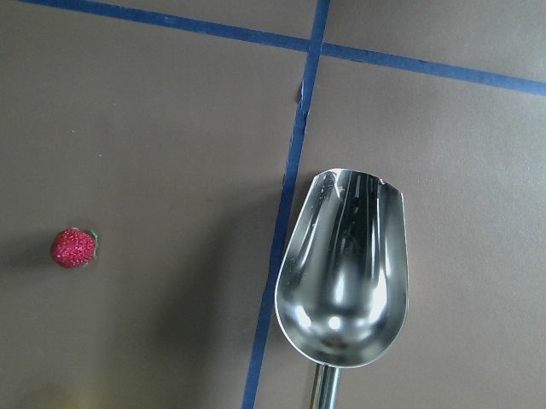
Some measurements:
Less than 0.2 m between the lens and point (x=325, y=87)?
no
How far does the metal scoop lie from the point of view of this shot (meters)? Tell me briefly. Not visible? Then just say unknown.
The metal scoop appears at a camera distance of 0.300 m.
